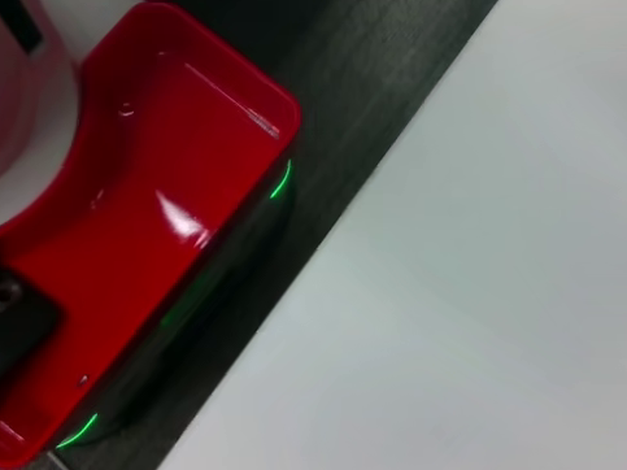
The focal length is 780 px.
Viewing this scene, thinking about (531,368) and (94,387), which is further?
(94,387)

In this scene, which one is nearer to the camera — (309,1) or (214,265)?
(214,265)

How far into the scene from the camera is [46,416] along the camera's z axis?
67.9 cm

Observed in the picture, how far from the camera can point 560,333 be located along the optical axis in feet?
0.682

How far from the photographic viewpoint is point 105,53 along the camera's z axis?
64.3 cm

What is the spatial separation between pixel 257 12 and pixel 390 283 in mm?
861

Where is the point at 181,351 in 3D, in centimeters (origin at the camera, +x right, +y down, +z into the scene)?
(-15.0, 13.2, 90.2)

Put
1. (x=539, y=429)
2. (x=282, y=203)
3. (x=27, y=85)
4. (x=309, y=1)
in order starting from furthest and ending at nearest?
1. (x=309, y=1)
2. (x=282, y=203)
3. (x=27, y=85)
4. (x=539, y=429)

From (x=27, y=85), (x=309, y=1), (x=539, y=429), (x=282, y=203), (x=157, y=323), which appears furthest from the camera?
(x=309, y=1)

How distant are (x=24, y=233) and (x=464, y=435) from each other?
20.74 inches

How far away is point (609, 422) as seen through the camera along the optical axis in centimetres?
20.5

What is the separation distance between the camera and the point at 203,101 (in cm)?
71.8

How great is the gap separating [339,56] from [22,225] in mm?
508

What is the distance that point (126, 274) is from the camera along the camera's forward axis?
69.3cm

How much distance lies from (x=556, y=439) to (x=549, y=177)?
0.070m

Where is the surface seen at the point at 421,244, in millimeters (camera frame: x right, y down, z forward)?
(29, 3, 210)

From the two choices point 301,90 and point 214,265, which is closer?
point 214,265

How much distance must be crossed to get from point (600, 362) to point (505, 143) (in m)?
0.064

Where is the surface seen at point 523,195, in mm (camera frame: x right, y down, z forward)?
(58, -11, 213)

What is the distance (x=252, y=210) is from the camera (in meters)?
0.733

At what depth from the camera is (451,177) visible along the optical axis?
8.38 inches

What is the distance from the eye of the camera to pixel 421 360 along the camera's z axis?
0.205 metres

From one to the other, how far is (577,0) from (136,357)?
585 mm
